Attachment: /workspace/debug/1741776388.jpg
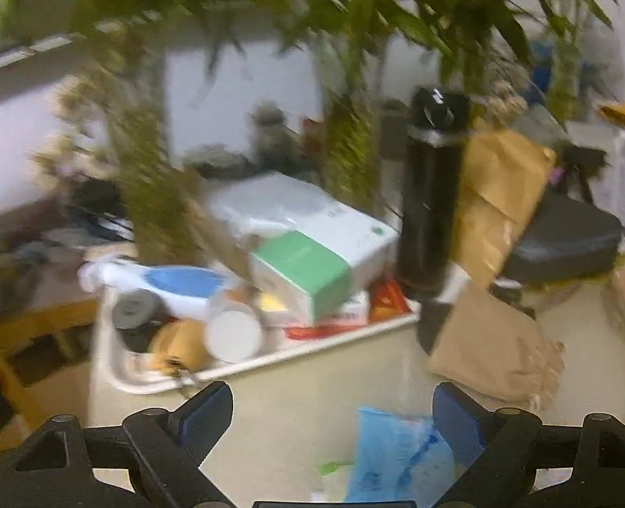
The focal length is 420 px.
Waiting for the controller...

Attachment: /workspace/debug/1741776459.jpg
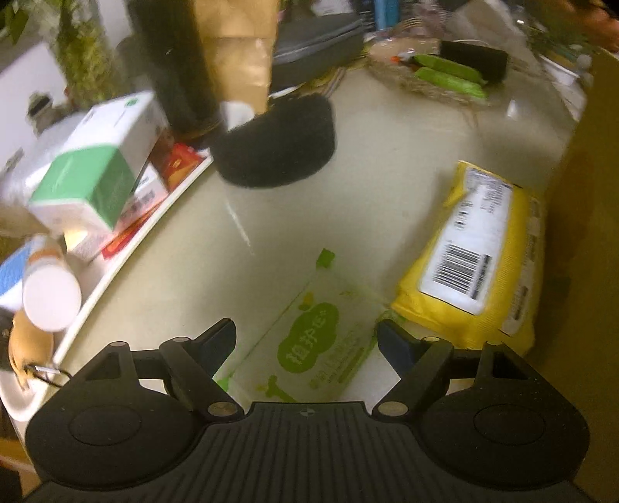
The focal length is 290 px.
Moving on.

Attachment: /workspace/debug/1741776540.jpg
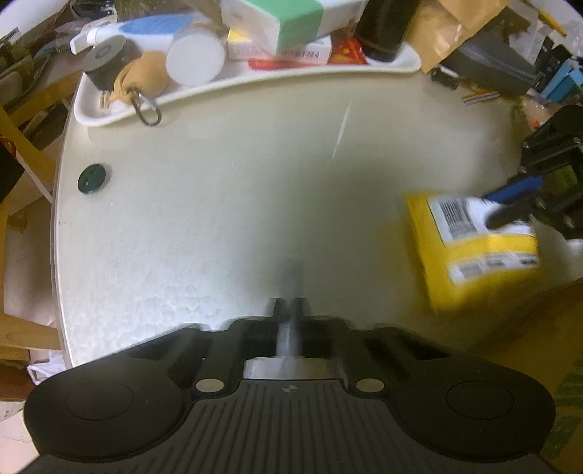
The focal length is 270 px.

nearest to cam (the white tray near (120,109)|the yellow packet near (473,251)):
The yellow packet.
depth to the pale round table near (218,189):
7.9 inches.
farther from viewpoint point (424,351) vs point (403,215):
Point (403,215).
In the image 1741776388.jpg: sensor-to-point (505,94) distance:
16.5 inches.
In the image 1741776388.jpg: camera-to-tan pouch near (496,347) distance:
13.5 inches.
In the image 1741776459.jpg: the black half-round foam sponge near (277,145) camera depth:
9.1 inches.
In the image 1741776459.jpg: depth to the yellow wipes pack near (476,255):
5.4 inches.
